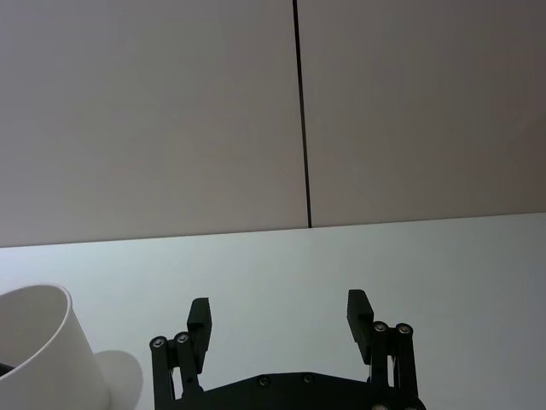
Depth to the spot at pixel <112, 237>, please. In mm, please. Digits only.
512
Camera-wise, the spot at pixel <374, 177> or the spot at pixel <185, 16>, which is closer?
spot at pixel <185, 16>
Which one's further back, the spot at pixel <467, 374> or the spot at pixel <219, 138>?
spot at pixel <219, 138>
